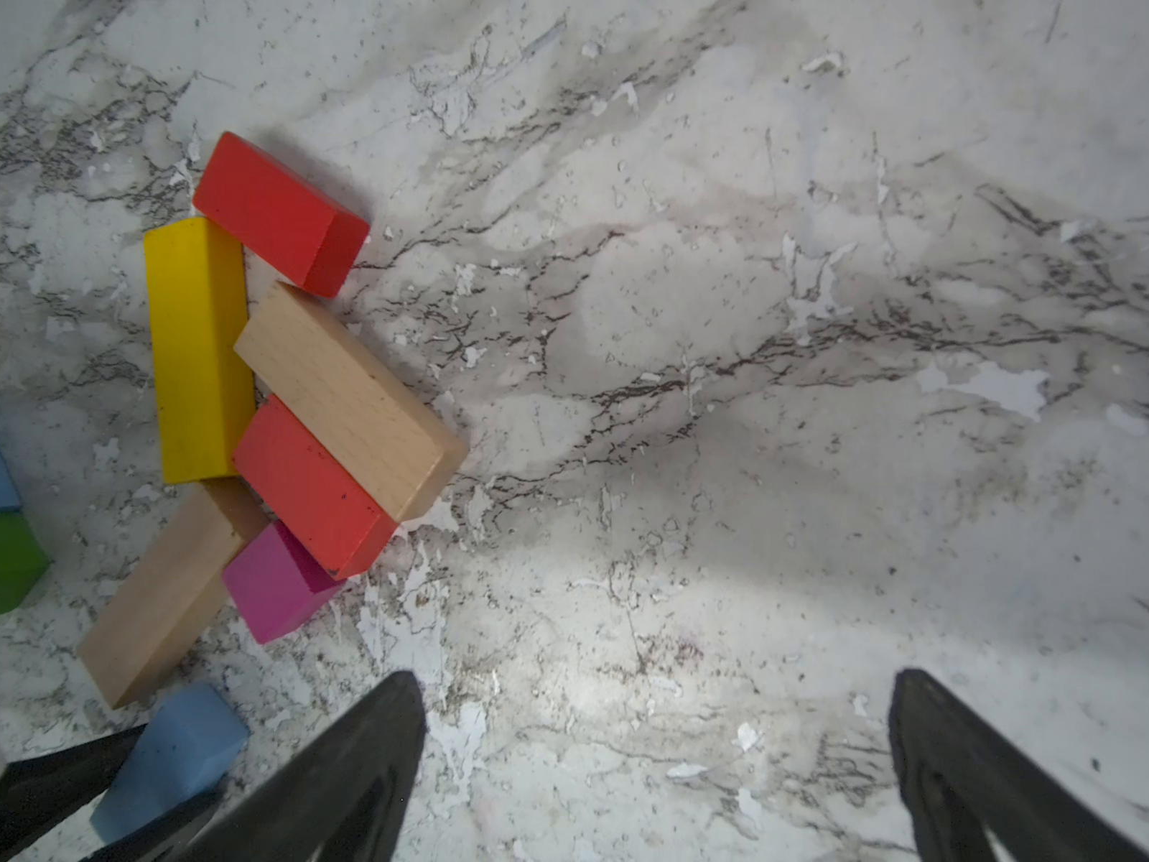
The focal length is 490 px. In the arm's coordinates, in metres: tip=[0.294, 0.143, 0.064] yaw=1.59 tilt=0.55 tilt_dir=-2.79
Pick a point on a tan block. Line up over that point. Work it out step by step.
Tan block: pixel (345, 396)
Going straight down, the gripper lands at: (682, 610)
Gap right in the picture ≈ -0.115 m
Gap up in the picture ≈ 0.063 m
Picture right, in the arm's axes = (cos(yaw), sin(yaw)) = (cos(1.59), sin(1.59)) = (-0.019, 1.000)
Picture up, in the arm's axes = (-sin(yaw), cos(yaw)) = (-1.000, -0.019)
Move = gap right × picture right + gap up × picture up = -0.115 × (-0.019, 1.000) + 0.063 × (-1.000, -0.019) = (-0.061, -0.116) m
New position = tip + move = (0.294, 0.143) + (-0.061, -0.116) = (0.233, 0.027) m
Length of the move = √((-0.061)² + (-0.116)²) = 0.131 m
Lined up before moving (within 0.02 m)? 0.131 ≥ 0.02, so no
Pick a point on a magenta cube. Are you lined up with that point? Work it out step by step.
Magenta cube: pixel (278, 582)
Going straight down, the gripper lands at: (682, 610)
Gap right in the picture ≈ -0.142 m
Gap up in the picture ≈ 0.002 m
Picture right, in the arm's axes = (cos(yaw), sin(yaw)) = (cos(1.59), sin(1.59)) = (-0.019, 1.000)
Picture up, in the arm's axes = (-sin(yaw), cos(yaw)) = (-1.000, -0.019)
Move = gap right × picture right + gap up × picture up = -0.142 × (-0.019, 1.000) + 0.002 × (-1.000, -0.019) = (0.001, -0.142) m
New position = tip + move = (0.294, 0.143) + (0.001, -0.142) = (0.295, 0.001) m
Length of the move = √(0.001² + (-0.142)²) = 0.142 m
Lined up (within 0.02 m)? 0.142 ≥ 0.02, so no
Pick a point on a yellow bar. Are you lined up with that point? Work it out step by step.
Yellow bar: pixel (197, 282)
Going straight down, the gripper lands at: (682, 610)
Gap right in the picture ≈ -0.181 m
Gap up in the picture ≈ 0.103 m
Picture right, in the arm's axes = (cos(yaw), sin(yaw)) = (cos(1.59), sin(1.59)) = (-0.019, 1.000)
Picture up, in the arm's axes = (-sin(yaw), cos(yaw)) = (-1.000, -0.019)
Move = gap right × picture right + gap up × picture up = -0.181 × (-0.019, 1.000) + 0.103 × (-1.000, -0.019) = (-0.100, -0.183) m
New position = tip + move = (0.294, 0.143) + (-0.100, -0.183) = (0.194, -0.040) m
Length of the move = √((-0.100)² + (-0.183)²) = 0.209 m
Lined up (within 0.02 m)? 0.209 ≥ 0.02, so no
